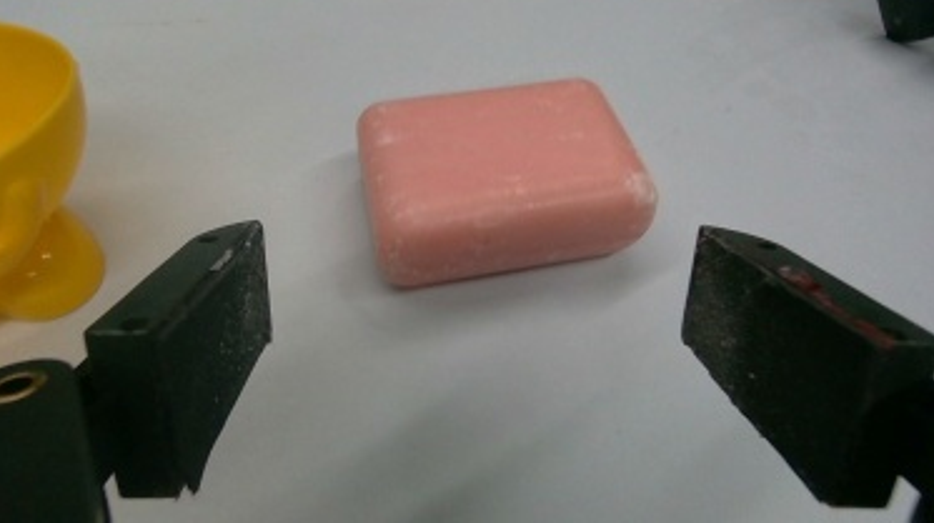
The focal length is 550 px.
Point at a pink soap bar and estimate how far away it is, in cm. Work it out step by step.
Position in the image: (509, 188)
Opposite edges: (369, 199), (638, 154)
Size in pixels = √((638 - 369)² + (199 - 154)²) = 273 px
Physical size ≈ 7.3 cm
Depth = focal length × physical size / size in pixels = 550 × 7.3 / 273 = 14.7 cm
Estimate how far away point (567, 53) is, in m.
0.220
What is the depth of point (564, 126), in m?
0.151
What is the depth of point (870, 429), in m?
0.061
